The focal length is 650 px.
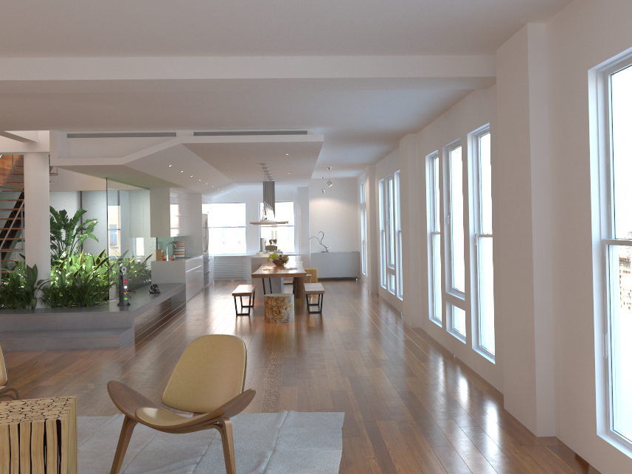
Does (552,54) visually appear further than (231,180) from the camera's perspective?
No

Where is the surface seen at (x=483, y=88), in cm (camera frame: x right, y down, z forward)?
(147, -130, 567)

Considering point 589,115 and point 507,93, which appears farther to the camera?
point 507,93

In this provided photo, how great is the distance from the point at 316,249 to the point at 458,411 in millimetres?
12755

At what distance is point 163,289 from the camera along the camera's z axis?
1178cm

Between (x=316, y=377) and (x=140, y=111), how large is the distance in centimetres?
333

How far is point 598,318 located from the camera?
12.4 feet

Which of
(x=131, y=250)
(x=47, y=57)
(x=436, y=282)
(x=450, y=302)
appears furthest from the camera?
(x=131, y=250)

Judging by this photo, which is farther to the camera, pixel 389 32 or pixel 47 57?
pixel 47 57

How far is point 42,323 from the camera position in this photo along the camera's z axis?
28.6 feet

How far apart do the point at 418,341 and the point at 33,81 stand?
17.0 feet

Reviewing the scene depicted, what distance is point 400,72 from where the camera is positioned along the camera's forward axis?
5.17 meters

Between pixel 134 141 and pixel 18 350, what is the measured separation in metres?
2.94

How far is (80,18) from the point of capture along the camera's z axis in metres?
4.13

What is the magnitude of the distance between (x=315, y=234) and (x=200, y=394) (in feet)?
44.4

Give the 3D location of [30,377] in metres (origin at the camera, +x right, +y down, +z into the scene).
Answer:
(-2.83, 1.40, 6.61)

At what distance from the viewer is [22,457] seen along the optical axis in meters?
3.26

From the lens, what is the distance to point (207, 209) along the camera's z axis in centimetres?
1654

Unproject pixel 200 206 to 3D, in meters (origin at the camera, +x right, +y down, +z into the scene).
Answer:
(-2.74, -0.72, 15.55)

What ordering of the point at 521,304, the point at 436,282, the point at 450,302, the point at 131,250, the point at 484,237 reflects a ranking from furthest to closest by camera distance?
the point at 131,250 → the point at 436,282 → the point at 450,302 → the point at 484,237 → the point at 521,304

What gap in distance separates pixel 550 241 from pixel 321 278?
13456 mm

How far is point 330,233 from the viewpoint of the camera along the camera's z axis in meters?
17.7

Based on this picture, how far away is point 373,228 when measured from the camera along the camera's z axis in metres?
13.8
